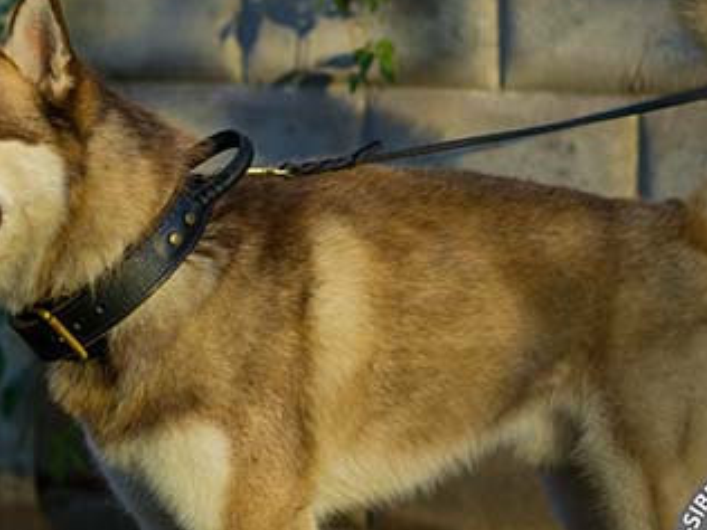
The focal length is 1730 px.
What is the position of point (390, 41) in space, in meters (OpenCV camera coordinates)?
(0.10, -0.61, 4.72)

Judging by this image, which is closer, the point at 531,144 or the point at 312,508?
the point at 312,508

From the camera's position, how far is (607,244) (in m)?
3.81

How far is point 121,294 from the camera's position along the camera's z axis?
3452 mm

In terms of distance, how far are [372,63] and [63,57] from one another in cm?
149

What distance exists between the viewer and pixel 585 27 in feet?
14.8

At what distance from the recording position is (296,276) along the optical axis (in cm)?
365

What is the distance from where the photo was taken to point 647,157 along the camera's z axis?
4.49 m

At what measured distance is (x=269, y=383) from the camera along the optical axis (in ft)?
11.6

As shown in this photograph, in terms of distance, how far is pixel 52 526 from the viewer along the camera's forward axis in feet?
17.9

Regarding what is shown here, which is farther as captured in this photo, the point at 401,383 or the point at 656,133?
the point at 656,133

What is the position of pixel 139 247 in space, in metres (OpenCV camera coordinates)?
(-0.43, -0.04, 3.48)

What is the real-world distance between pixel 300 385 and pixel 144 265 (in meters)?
0.42

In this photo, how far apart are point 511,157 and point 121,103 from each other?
1405 mm

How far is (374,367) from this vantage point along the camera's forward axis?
373cm

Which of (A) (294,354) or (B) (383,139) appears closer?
(A) (294,354)

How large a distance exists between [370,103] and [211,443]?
1587mm

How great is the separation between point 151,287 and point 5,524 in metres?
2.28

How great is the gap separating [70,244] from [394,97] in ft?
4.93

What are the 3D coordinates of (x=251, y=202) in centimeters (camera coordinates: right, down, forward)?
(-22, -14, 375)

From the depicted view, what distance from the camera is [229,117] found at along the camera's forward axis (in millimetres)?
4940
